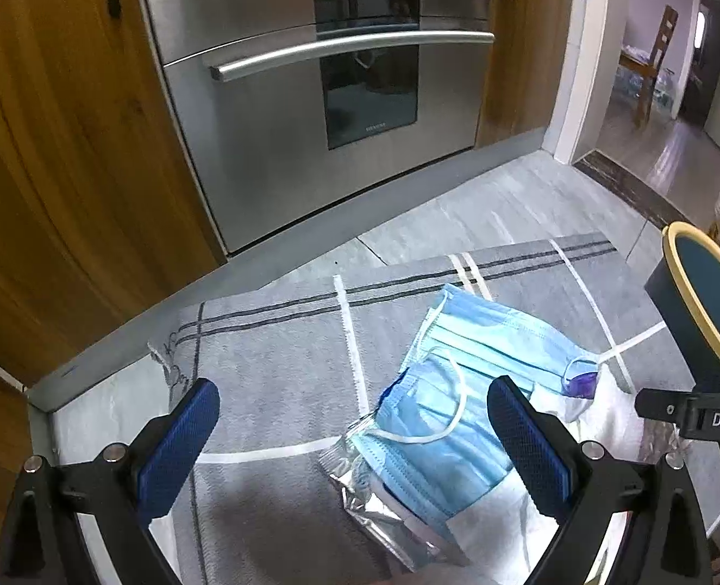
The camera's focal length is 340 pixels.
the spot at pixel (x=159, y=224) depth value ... 39 centimetres.
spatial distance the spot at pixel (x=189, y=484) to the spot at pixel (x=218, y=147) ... 38 centimetres.
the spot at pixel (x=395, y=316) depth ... 29 centimetres.
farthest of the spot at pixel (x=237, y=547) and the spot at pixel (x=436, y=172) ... The spot at pixel (x=436, y=172).
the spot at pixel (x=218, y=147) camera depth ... 38 centimetres.
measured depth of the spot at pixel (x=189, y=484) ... 19 centimetres.
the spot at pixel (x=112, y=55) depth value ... 21 centimetres.
